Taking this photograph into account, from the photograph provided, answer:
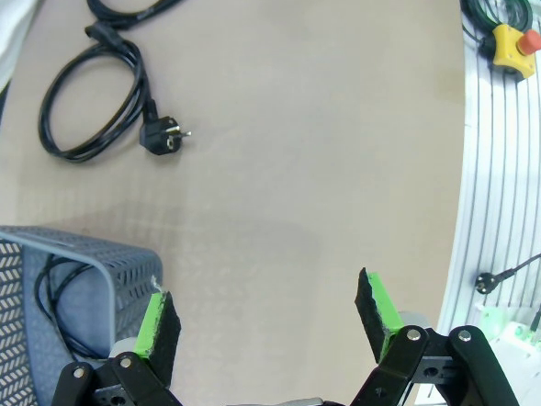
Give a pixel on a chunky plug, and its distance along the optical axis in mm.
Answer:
(159, 137), 310 mm

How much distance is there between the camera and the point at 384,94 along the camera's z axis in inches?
13.01

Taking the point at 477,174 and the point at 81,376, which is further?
the point at 477,174

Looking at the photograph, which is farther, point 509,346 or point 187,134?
point 509,346

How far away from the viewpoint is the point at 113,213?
0.341 m

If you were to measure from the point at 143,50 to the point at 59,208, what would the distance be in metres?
0.212

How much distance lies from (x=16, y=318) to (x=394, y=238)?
0.472 meters

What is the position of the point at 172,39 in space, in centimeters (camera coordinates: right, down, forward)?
(-11.3, -18.8, 34.0)

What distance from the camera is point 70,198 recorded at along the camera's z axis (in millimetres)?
344

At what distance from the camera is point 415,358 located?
0.273ft

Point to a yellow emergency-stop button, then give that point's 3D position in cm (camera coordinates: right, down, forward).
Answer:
[512, 45], at (40.6, -26.6, 40.7)

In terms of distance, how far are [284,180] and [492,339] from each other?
455mm

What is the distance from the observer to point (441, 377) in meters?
0.089

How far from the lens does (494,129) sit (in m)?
0.463

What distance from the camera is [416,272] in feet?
1.073

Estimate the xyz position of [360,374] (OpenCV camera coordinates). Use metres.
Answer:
(0.100, 0.190, 0.328)

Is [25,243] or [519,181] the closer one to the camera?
[25,243]

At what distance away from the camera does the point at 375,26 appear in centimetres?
33.1

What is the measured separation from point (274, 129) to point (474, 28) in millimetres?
456
